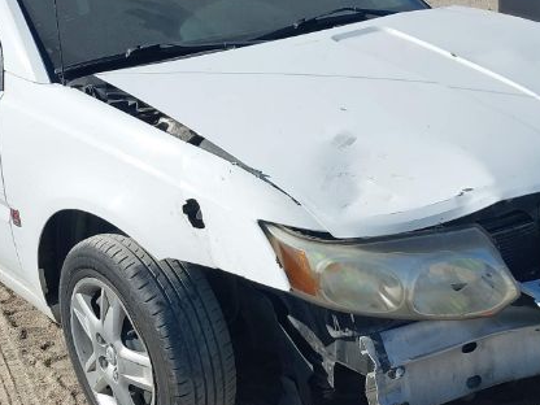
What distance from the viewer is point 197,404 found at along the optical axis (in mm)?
2562

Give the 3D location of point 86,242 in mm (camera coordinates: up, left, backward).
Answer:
(-116, 529, -2787)

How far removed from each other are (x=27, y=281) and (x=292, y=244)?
1391 mm

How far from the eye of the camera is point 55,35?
3.12 meters

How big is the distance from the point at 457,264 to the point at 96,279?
1.09 meters

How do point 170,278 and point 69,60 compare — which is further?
point 69,60

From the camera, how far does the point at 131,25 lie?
10.6 feet

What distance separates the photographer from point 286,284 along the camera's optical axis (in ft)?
7.39

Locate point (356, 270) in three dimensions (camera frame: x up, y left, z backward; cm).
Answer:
(-16, -20, -223)

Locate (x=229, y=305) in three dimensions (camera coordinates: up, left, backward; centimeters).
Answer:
(-29, 12, -271)

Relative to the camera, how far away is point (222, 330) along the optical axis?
8.37 feet

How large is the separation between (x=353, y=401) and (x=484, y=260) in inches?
21.3

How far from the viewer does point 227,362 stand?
2564 millimetres

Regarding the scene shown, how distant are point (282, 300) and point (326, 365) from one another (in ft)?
0.73

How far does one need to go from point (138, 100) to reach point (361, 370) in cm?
105

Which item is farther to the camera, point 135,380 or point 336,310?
point 135,380

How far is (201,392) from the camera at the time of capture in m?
2.56

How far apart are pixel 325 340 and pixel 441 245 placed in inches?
14.7

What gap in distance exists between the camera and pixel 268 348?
103 inches

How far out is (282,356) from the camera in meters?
2.52

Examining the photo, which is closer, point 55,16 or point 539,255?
point 539,255
